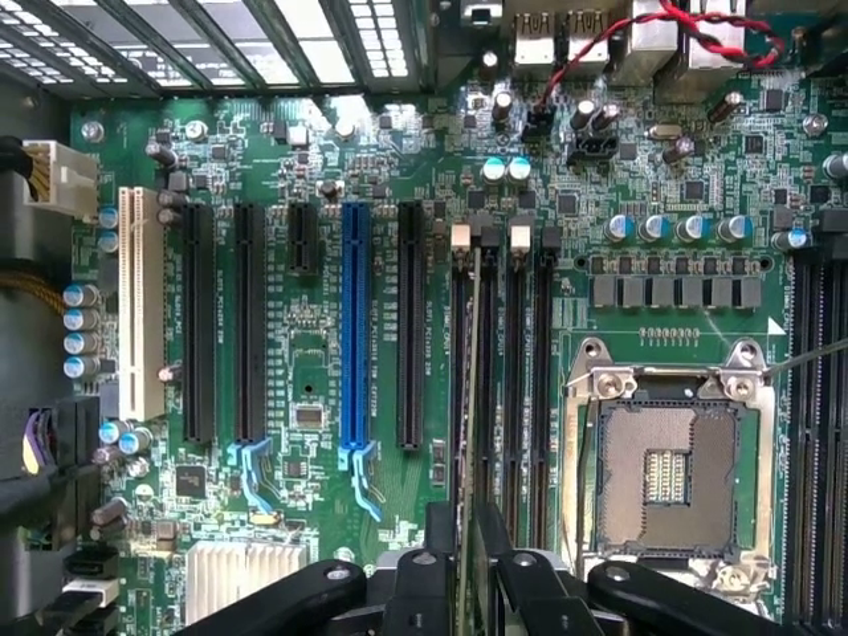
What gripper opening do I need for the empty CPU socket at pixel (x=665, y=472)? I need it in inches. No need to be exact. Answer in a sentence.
A grasp on the empty CPU socket at pixel (x=665, y=472) requires a jaw opening of about 2 inches.
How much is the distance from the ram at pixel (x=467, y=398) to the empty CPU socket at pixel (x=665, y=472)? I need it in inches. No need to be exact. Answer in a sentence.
distance from the ram at pixel (x=467, y=398) to the empty CPU socket at pixel (x=665, y=472) is roughly 3 inches
